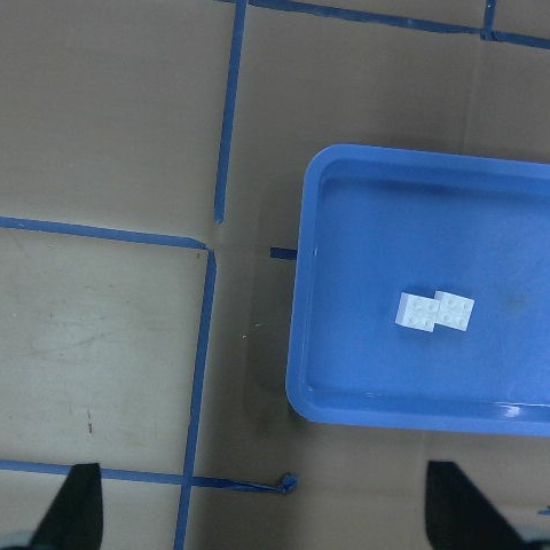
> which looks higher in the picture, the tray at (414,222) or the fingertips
the tray at (414,222)
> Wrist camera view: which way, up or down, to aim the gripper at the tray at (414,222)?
up
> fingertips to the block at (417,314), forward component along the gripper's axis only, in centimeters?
about 36.3 cm
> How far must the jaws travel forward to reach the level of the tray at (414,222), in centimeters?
about 38.7 cm
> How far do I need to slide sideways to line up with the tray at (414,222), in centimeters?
17.5 cm to the right
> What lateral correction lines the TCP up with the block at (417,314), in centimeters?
17.3 cm to the right
